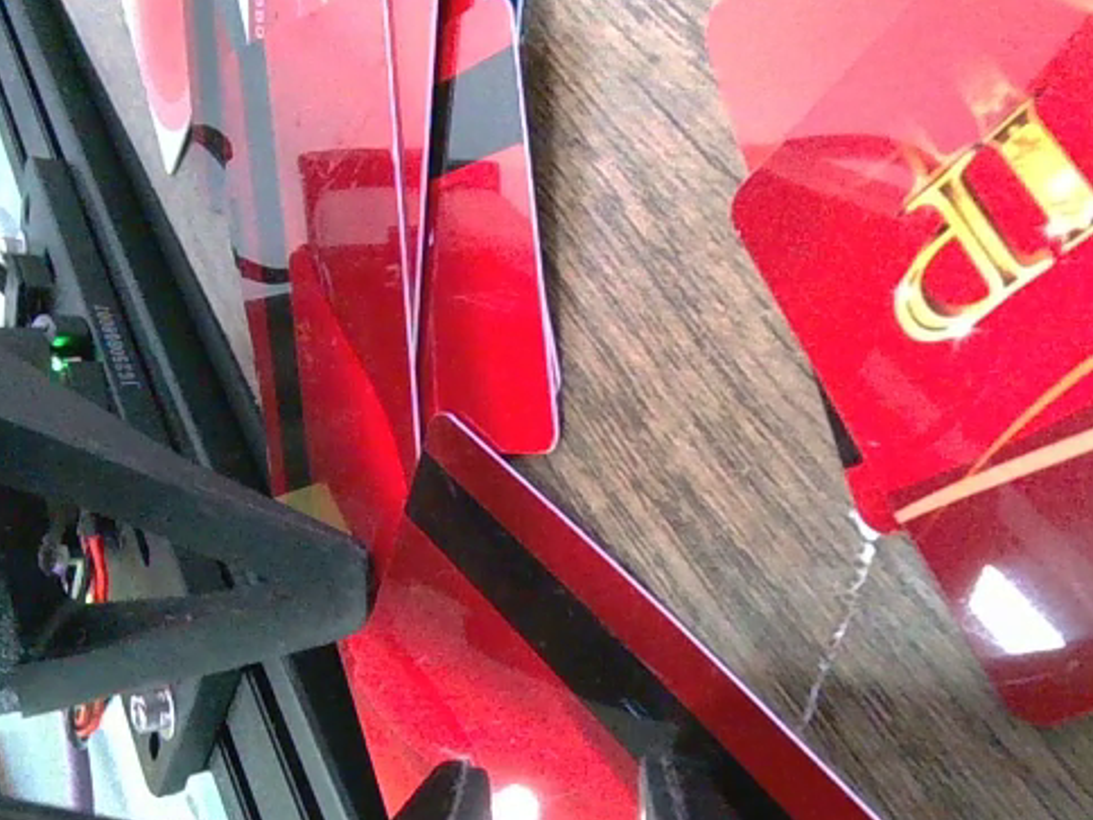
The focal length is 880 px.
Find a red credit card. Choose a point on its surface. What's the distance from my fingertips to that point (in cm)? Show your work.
Where the fingertips would meet: pixel (565, 812), depth ≈ 9.5 cm
Red credit card: pixel (488, 364), depth ≈ 11.4 cm
Ahead = object depth − fingertip depth = 11.4 − 9.5 = 1.9 cm
Right of the fingertips ≈ -1.0 cm
Down from the fingertips ≈ -5.1 cm
Distance = √(ahead² + right² + down²) = √(1.9² + (-1.0)² + (-5.1)²) = 5.5 cm
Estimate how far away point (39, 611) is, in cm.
15.0
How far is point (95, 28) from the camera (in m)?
0.243
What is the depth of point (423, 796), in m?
0.082
